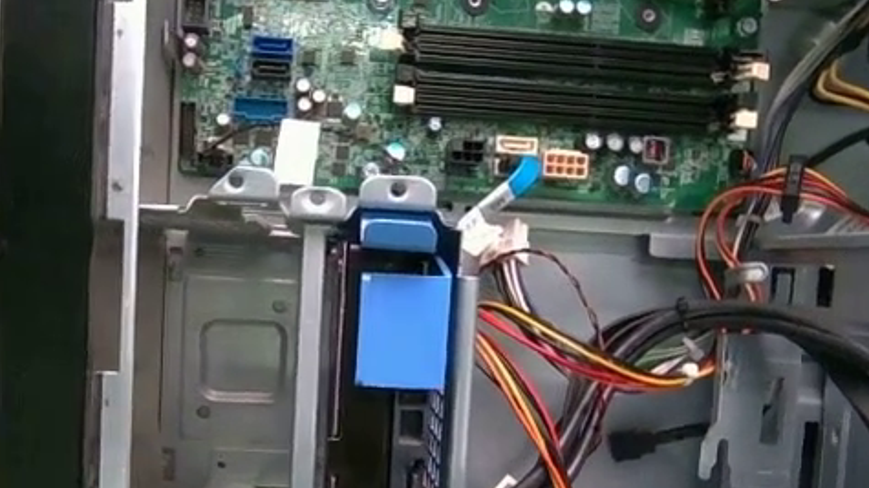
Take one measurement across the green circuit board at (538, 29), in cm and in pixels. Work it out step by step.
Real span ≈ 23.1 cm
Endpoints: (205, 19), (756, 36)
Apparent span = √((756 - 205)² + (36 - 19)²) = 551 px
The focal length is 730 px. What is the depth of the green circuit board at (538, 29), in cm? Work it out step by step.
Distance from the camera = focal length × real span / apparent span = 730 × 23.1 / 551 = 30.6 cm
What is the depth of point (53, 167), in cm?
14.2
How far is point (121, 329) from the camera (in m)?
0.150
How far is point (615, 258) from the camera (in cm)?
32.1
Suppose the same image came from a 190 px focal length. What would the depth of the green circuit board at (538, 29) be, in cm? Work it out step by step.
Distance from the camera = focal length × real span / apparent span = 190 × 23.1 / 551 = 8.0 cm
